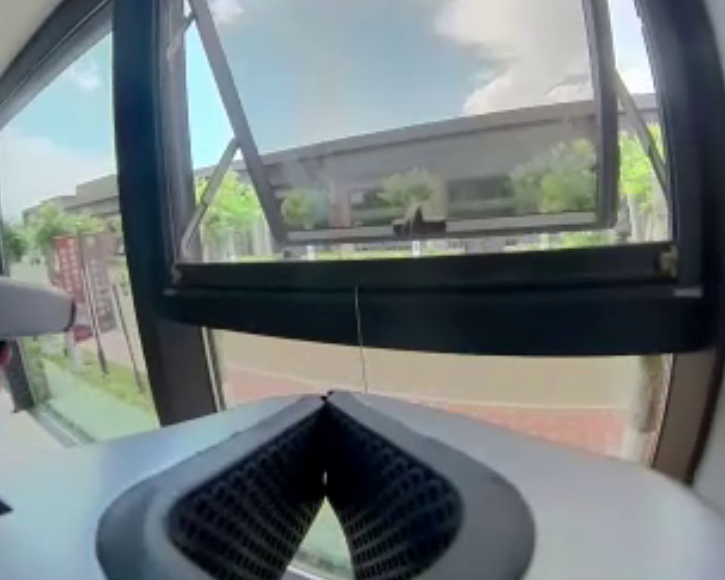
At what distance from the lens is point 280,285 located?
0.572 metres

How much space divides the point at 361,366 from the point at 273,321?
0.580 feet

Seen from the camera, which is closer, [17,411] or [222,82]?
[222,82]

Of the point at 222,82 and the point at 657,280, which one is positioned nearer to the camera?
the point at 657,280

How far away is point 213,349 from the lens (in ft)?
2.619

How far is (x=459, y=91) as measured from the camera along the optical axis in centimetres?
56.1

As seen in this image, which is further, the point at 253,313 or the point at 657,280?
the point at 253,313

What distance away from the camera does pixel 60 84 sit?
2.700 feet

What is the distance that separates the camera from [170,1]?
55.1 cm

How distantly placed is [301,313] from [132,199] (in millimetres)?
418

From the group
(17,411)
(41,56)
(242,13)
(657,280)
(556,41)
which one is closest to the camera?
(657,280)

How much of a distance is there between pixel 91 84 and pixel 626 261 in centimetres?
126.2

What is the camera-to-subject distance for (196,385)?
2.543ft

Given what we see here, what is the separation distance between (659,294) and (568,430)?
0.952 ft

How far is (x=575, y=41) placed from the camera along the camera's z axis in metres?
0.458

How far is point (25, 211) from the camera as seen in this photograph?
116.4 centimetres

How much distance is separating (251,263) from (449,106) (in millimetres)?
442

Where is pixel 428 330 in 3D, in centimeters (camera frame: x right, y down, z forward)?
(8.6, 5.4, 48.1)

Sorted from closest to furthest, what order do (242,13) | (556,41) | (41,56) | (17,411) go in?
(556,41) < (242,13) < (41,56) < (17,411)

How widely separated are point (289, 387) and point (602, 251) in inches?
23.77

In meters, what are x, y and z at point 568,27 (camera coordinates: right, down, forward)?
(0.348, -0.406, 0.449)

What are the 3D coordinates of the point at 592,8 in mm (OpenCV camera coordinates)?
(382, -424, 416)

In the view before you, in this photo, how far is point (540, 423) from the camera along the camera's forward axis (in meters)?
0.558
